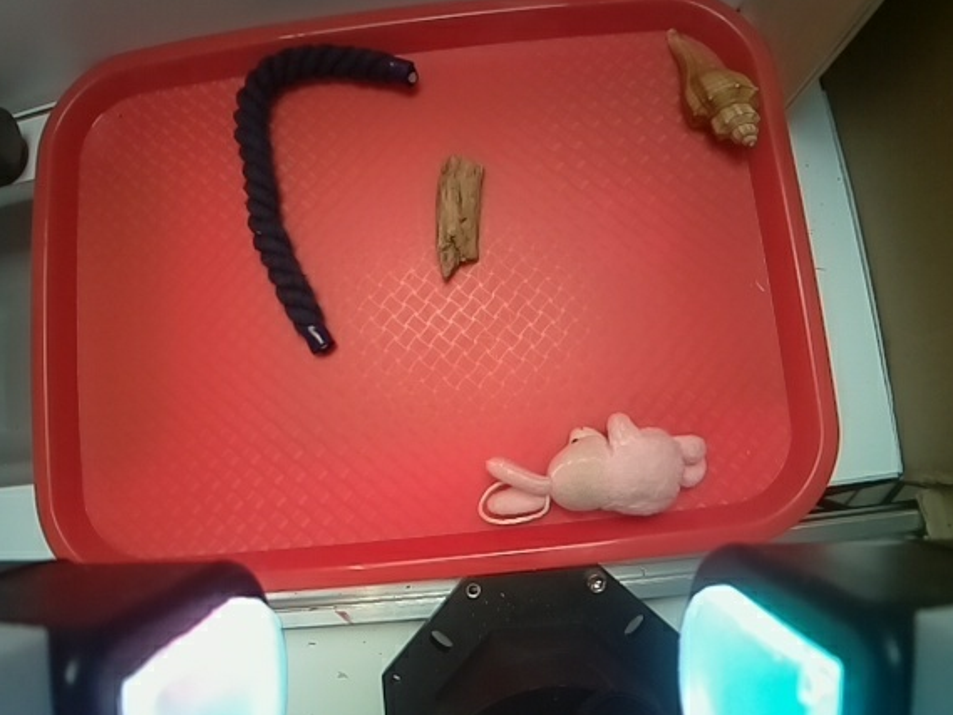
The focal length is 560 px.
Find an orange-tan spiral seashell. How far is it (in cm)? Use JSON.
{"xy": [716, 89], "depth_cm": 27.0}
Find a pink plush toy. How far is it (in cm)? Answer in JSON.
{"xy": [615, 468], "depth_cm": 25.2}
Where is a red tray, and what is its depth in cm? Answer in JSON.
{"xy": [123, 476], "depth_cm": 28.7}
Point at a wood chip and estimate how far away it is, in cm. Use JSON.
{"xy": [458, 211], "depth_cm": 28.7}
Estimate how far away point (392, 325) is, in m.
0.290
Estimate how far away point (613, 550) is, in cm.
26.4
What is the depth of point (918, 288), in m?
0.253
